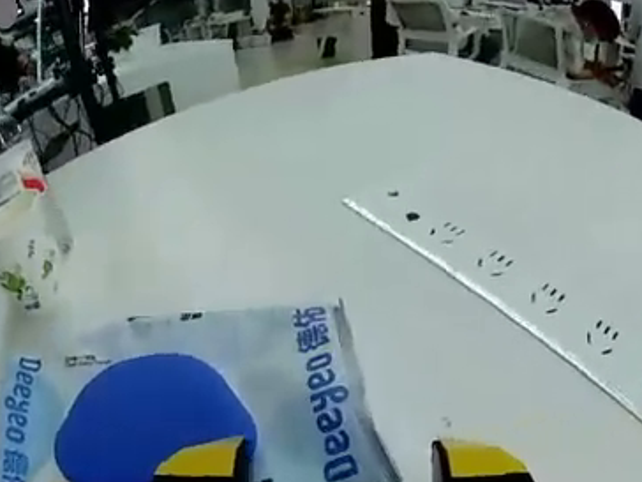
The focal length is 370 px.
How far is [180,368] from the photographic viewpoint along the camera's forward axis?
0.171m

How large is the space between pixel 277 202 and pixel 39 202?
195 mm

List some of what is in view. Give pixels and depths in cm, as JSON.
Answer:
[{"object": "table", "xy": [475, 149], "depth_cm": 36.6}, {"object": "pack", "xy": [184, 414], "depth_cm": 15.0}]

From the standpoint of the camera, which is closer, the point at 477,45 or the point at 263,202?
the point at 263,202

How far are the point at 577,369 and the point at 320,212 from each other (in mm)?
213

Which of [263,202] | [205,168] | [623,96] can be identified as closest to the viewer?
[263,202]

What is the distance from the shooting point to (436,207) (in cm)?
28.3

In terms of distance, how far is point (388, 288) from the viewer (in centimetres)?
21.9

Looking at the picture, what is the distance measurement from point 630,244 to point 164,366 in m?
0.340

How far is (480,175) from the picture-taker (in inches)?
12.59

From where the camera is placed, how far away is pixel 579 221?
25.2 cm

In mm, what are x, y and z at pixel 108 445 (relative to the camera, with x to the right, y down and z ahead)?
(-103, 93, 136)

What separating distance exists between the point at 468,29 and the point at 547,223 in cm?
276.6

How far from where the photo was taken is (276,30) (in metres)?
5.051

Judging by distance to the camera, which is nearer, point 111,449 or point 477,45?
point 111,449

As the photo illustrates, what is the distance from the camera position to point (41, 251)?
0.209 metres

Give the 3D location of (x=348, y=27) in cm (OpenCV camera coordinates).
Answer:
(31.5, -279.2, 428.3)

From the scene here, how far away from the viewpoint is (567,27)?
1375 mm
